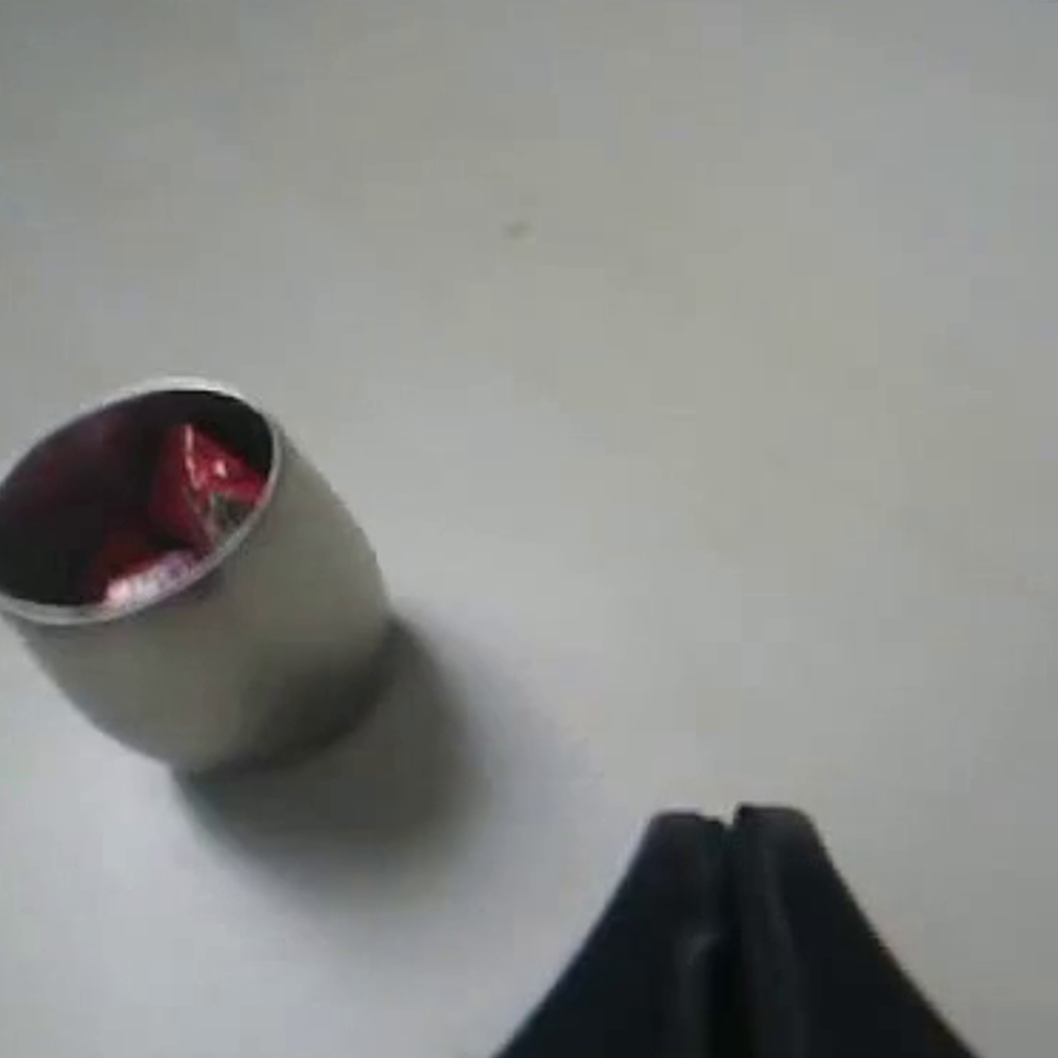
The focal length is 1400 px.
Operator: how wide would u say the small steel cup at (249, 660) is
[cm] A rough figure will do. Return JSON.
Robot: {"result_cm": 7}
